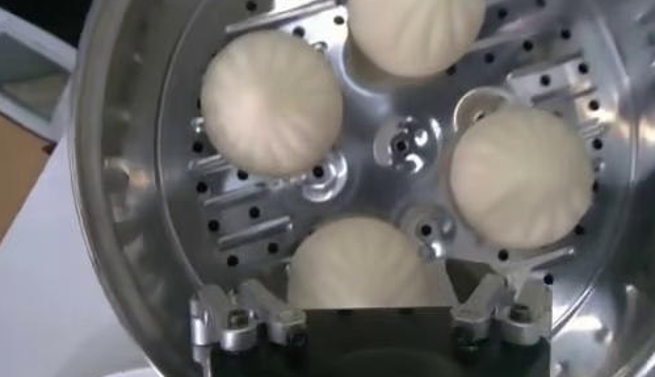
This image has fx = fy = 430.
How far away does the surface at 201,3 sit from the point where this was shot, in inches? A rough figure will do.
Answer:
Around 10 in.
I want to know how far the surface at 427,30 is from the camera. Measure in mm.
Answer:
206 mm.
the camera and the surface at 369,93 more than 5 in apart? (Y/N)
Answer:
Y
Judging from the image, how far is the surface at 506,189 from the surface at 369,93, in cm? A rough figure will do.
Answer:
~9 cm
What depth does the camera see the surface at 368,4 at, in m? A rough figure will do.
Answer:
Depth: 0.21 m.
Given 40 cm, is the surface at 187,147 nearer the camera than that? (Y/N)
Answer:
Y
